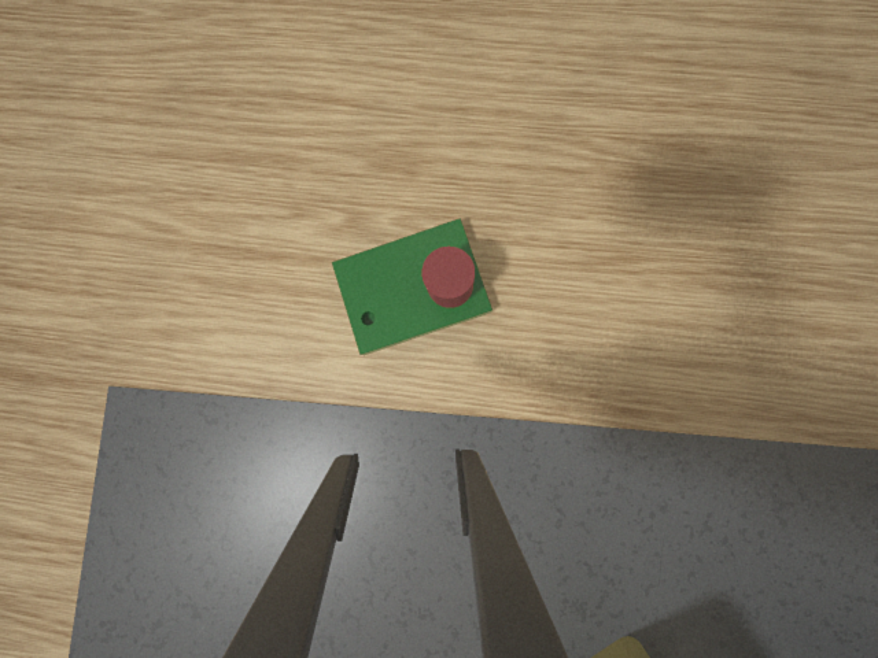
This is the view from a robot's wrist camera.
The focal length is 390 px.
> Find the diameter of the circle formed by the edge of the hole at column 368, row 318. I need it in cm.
0.8
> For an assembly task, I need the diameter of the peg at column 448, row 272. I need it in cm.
2.6
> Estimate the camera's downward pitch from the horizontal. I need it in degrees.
84
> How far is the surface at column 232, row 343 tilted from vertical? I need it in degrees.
90
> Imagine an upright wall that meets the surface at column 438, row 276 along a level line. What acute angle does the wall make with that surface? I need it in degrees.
90
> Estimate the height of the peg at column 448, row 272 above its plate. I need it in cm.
3.2
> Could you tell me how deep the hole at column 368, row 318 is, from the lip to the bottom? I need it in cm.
0.7
